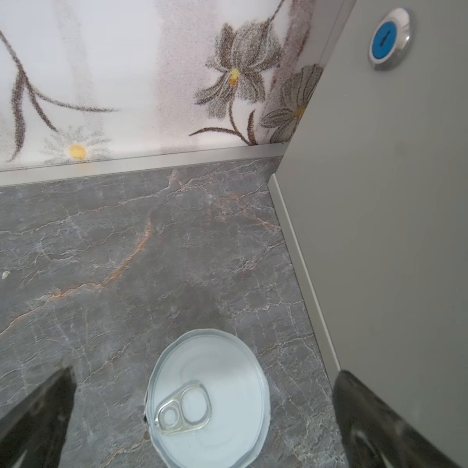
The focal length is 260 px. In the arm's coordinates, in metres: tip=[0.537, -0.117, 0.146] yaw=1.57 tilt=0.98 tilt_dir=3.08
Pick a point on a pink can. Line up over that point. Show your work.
Pink can: pixel (210, 397)
Where the gripper would land: (189, 384)
Error right in the picture ≈ 0.013 m
Error up in the picture ≈ -0.007 m
Picture right, in the arm's axes = (cos(yaw), sin(yaw)) = (cos(1.57), sin(1.57)) = (0.001, 1.000)
Picture up, in the arm's axes = (-sin(yaw), cos(yaw)) = (-1.000, 0.001)
Move = error right · picture right + error up · picture up = 0.013 · (0.001, 1.000) + (-0.007) · (-1.000, 0.001) = (0.007, 0.013) m
Goal = tip + move = (0.537, -0.117) + (0.007, 0.013) = (0.544, -0.104) m
Length of the move = √(0.007² + 0.013²) = 0.015 m
Already lined up (within 0.02 m)? 0.015 < 0.02, so yes
